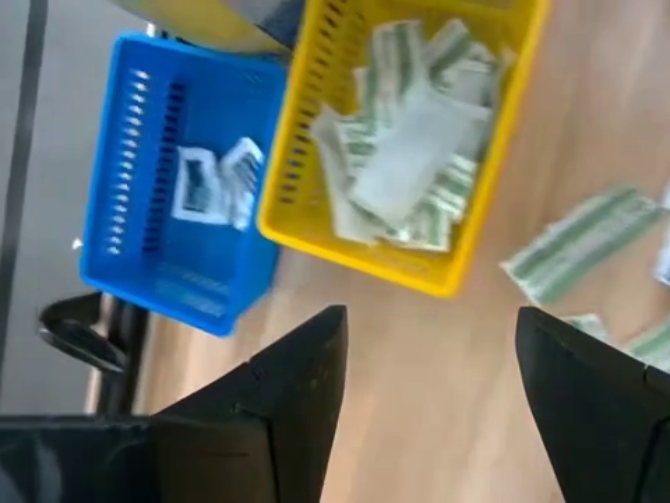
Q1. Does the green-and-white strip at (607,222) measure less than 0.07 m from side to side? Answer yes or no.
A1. yes

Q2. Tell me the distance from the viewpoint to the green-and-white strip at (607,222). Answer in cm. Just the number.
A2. 24.6

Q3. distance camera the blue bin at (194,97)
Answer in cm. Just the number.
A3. 30.5

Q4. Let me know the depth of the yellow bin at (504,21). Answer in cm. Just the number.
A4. 23.0

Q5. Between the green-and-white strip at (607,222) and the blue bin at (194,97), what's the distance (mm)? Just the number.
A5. 274

